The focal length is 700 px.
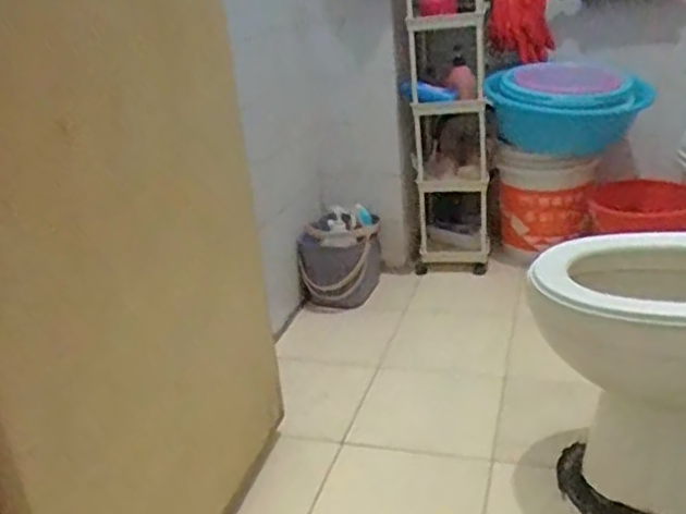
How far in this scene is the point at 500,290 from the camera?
6.396ft

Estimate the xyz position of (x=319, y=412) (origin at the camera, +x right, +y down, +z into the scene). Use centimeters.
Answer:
(-5.1, 33.7, 152.4)

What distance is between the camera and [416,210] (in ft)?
6.958

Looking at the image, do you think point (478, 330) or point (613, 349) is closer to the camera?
point (613, 349)

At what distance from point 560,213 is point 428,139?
17.61 inches

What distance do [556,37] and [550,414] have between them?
1178 mm

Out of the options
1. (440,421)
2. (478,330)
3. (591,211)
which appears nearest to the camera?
(440,421)

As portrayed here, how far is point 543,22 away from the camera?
6.822ft

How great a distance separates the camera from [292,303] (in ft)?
6.700

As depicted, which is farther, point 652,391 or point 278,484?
point 278,484

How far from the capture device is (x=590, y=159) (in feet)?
6.656

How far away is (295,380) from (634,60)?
1.276 m

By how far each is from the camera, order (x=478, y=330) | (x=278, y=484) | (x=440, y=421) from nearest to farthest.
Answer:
1. (x=278, y=484)
2. (x=440, y=421)
3. (x=478, y=330)

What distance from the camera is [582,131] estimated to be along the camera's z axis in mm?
2011

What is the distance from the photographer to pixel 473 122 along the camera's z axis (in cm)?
204.7

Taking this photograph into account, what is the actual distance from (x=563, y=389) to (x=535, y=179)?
2.561ft

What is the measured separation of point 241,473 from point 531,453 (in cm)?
55.3

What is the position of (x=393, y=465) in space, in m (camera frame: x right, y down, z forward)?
(0.097, 0.401, 1.352)

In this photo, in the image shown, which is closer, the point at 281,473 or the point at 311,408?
the point at 281,473

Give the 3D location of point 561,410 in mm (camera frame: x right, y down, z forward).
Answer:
(446, 313, 1437)

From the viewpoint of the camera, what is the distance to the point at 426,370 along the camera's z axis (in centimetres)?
163.5

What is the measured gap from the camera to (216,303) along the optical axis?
1.183 meters

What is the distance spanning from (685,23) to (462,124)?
645 mm
